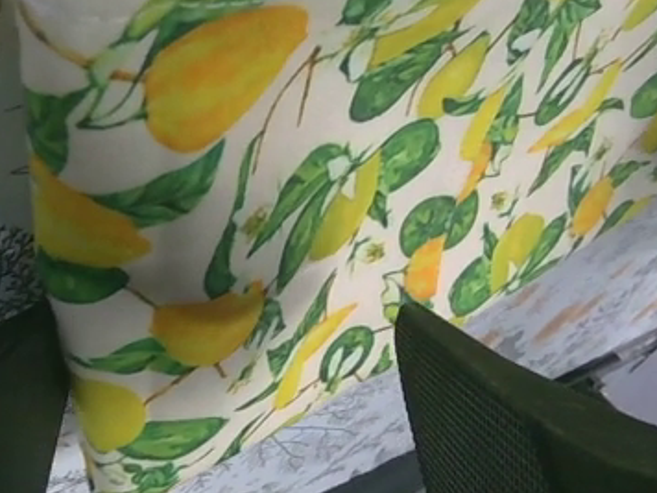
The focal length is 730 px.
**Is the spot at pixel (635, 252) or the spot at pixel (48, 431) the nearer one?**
Should be the spot at pixel (48, 431).

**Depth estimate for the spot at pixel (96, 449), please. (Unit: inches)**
The depth is 5.7 inches.

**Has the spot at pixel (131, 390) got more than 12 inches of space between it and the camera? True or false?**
False.

